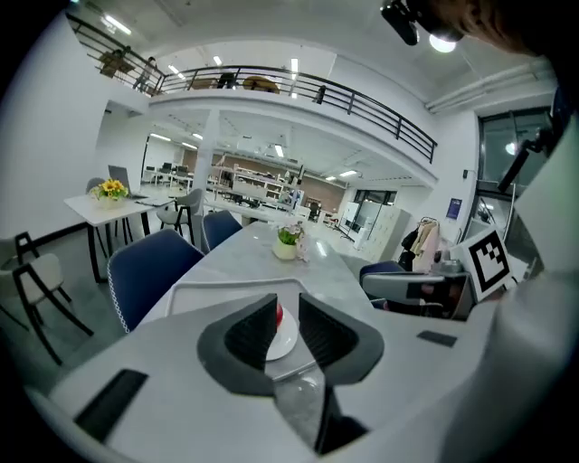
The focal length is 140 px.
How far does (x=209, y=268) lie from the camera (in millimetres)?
410

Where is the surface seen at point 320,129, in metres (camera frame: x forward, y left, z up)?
(2.139, -0.562, 1.809)

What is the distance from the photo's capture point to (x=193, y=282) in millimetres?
297

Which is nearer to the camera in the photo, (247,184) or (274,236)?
(274,236)

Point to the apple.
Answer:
(279, 314)

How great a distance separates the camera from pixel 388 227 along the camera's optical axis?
130.26 inches

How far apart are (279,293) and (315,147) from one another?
160.72 inches

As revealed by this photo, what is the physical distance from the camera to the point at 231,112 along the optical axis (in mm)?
2126

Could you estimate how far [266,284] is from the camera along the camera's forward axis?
0.403 meters

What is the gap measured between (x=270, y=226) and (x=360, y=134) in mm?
2571

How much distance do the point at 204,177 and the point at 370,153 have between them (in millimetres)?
3500

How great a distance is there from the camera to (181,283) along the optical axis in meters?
0.278

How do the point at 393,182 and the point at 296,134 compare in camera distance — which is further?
the point at 393,182

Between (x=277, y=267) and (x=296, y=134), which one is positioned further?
(x=296, y=134)

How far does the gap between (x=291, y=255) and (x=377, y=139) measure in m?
2.991

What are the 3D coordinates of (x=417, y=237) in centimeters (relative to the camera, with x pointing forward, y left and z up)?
(227.8, -271.0, -18.1)

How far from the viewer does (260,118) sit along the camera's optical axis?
224.0 centimetres

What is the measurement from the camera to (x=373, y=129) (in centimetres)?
206.6
